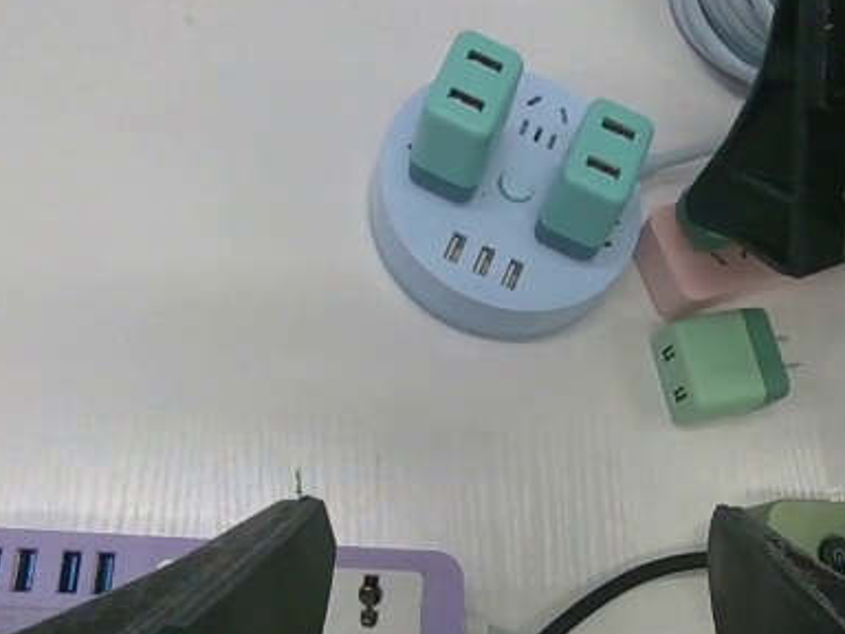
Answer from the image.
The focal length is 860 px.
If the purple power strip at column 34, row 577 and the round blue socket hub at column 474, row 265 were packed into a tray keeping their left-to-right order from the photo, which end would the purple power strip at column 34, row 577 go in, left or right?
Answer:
Left
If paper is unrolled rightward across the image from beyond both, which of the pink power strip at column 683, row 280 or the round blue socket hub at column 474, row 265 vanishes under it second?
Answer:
The pink power strip
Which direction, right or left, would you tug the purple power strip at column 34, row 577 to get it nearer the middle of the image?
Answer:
Right
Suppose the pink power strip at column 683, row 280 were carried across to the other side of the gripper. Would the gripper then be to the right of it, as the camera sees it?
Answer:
Yes
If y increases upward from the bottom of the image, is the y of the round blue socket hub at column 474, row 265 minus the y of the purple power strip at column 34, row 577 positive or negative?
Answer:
Positive
